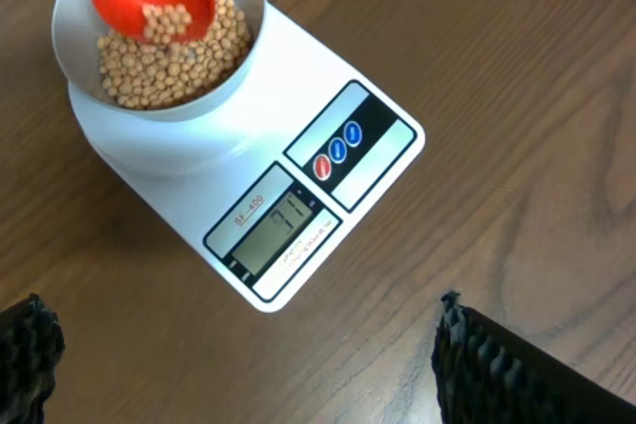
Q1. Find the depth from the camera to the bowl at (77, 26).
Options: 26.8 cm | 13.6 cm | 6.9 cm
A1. 26.8 cm

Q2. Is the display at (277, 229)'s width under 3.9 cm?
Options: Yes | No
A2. Yes

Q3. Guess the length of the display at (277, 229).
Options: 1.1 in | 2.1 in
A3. 2.1 in

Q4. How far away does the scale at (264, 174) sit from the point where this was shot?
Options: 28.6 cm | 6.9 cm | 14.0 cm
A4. 28.6 cm

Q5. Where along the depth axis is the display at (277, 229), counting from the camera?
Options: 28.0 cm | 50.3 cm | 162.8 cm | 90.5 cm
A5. 28.0 cm

